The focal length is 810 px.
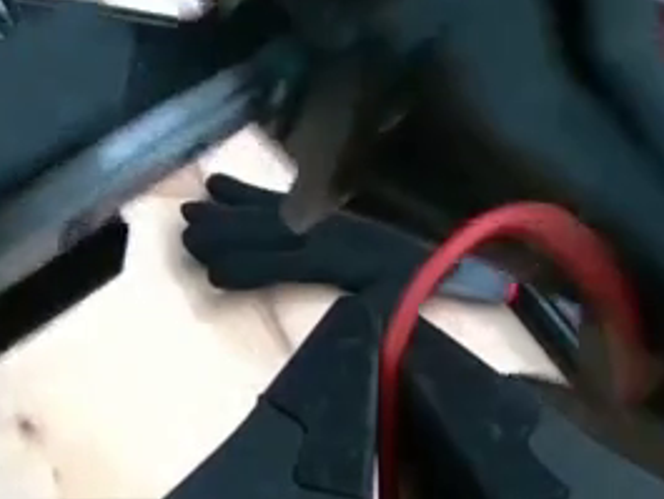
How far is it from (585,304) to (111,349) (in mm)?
277

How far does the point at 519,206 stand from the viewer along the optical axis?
0.395 feet

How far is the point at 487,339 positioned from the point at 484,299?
34mm

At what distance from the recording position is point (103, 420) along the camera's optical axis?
1.110ft

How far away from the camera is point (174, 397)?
1.192 feet

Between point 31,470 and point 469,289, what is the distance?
0.972ft

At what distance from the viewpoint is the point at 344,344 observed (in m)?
0.09

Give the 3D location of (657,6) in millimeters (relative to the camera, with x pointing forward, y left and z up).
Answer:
(128, -52, 39)

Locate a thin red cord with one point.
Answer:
(522,219)

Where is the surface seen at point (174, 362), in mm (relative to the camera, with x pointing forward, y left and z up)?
(378, 74, -52)

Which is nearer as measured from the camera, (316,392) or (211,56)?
(316,392)

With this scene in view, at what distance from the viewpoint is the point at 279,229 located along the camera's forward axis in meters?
0.46

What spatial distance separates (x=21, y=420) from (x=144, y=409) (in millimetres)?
51

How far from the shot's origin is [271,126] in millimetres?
127

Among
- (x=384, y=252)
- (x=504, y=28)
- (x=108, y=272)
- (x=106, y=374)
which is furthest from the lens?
(x=384, y=252)

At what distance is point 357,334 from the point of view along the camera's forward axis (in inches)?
3.69

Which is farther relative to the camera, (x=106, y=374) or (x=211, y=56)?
(x=106, y=374)

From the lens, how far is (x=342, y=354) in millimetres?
87
